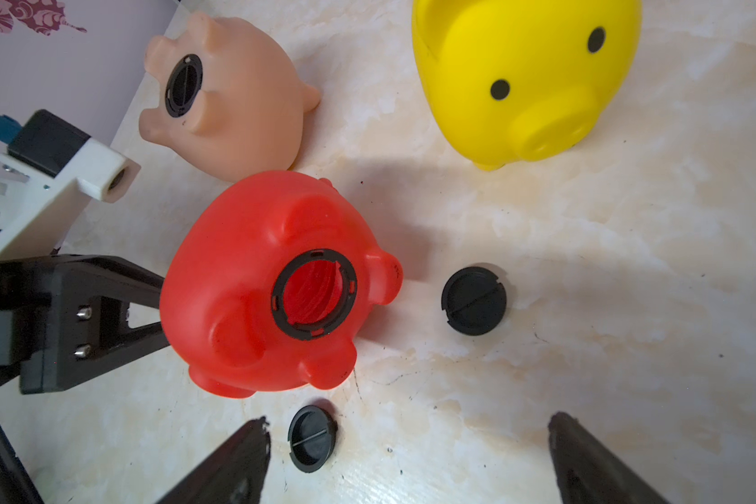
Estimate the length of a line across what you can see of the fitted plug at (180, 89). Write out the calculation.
True span ≈ 4.3 cm
Endpoints: (168, 113), (198, 57)
Span in the image = √((198 − 168)² + (113 − 57)²) = 64 px
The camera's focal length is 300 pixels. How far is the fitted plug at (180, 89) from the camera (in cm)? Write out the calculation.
Distance = focal length × true span ÷ span in the image = 300 × 4.3 ÷ 64 = 20.2 cm
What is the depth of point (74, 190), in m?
0.19
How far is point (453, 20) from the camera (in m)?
0.12
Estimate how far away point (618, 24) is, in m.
0.12
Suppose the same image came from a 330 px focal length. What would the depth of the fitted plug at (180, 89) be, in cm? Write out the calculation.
Distance = focal length × true span ÷ span in the image = 330 × 4.3 ÷ 64 = 22.2 cm
